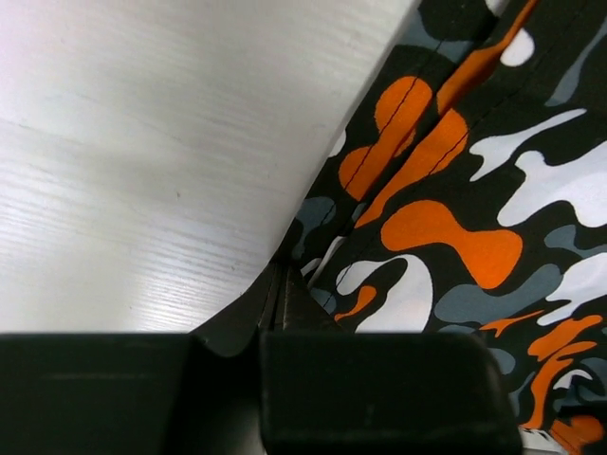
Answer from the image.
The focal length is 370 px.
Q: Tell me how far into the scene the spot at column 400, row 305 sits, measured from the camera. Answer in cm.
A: 15.8
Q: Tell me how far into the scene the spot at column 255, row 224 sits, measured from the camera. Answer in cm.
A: 12.9
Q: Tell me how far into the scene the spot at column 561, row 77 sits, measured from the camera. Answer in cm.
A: 9.3
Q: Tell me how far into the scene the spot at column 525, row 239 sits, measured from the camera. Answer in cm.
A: 13.3
